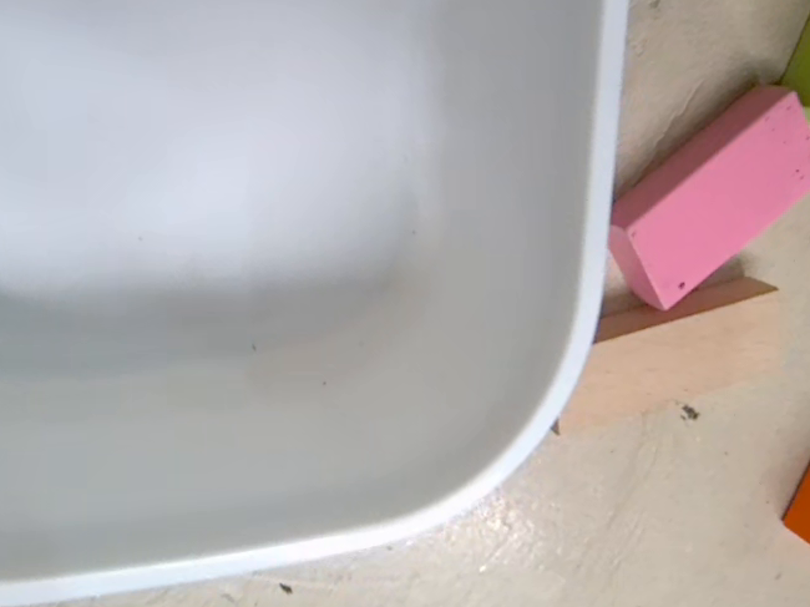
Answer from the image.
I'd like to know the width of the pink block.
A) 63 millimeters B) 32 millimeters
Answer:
B)
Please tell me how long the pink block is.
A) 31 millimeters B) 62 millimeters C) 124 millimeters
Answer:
B)
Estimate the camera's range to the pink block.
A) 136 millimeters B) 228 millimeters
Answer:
B)
